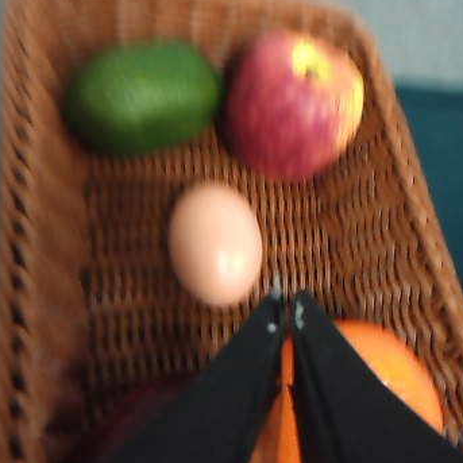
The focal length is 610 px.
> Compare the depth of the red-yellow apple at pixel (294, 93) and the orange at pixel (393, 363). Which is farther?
red-yellow apple
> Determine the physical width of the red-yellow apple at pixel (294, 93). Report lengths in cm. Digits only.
6.8
